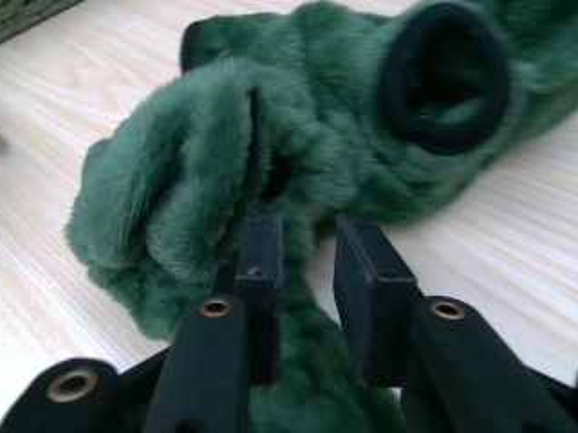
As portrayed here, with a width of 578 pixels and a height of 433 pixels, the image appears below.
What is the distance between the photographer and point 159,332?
131mm

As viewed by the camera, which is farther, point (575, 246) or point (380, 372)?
point (575, 246)

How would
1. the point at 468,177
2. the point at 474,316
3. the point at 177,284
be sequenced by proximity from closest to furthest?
the point at 474,316 < the point at 177,284 < the point at 468,177

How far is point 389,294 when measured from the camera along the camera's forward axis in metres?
0.074

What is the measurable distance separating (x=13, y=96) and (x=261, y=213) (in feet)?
0.688

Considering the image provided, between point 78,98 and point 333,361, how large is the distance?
22.6cm

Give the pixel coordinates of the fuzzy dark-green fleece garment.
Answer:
[266,170]

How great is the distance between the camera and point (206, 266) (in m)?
0.121

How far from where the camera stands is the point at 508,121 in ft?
0.468

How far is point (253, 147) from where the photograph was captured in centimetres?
13.3

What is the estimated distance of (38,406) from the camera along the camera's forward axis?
1.98 inches

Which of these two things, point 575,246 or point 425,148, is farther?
point 575,246

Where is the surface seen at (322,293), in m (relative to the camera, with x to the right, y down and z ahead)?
(0.014, 0.032, 0.162)

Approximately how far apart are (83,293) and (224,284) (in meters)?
0.112

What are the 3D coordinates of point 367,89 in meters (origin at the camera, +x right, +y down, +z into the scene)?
(0.029, -0.048, 0.149)

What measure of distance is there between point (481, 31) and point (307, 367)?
121 millimetres

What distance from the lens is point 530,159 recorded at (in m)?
0.199

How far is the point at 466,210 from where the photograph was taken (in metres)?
0.183
